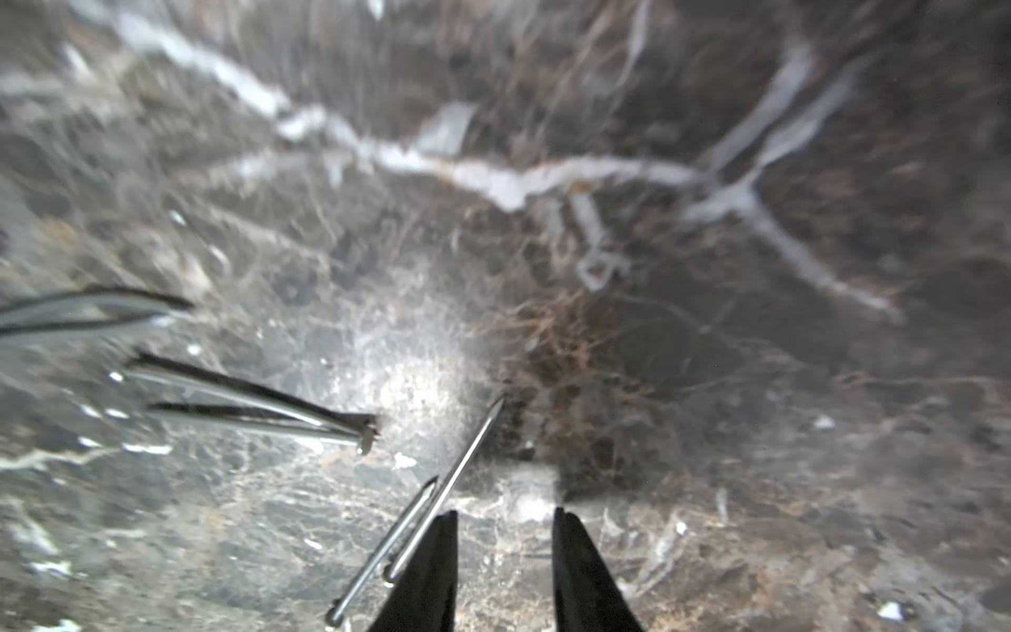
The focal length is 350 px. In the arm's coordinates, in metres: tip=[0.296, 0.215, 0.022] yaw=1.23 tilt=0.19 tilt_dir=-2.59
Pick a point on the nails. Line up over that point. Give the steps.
Nails: at (471, 443)
Where the gripper would land: (508, 495)
Error right in the image ≈ -0.011 m
Error up in the image ≈ 0.016 m
Image right, in the arm's axes = (cos(yaw), sin(yaw)) = (cos(1.23), sin(1.23)) = (0.334, 0.942)
Image up, in the arm's axes = (-sin(yaw), cos(yaw)) = (-0.942, 0.334)
Move = error right × image right + error up × image up = -0.011 × (0.334, 0.942) + 0.016 × (-0.942, 0.334) = (-0.019, -0.005) m
Goal = tip + move = (0.296, 0.215) + (-0.019, -0.005) = (0.277, 0.210) m
Length of the move = √((-0.019)² + (-0.005)²) = 0.01965 m
Lined up to begin with (within 0.02 m)? 0.01965 < 0.02, so yes
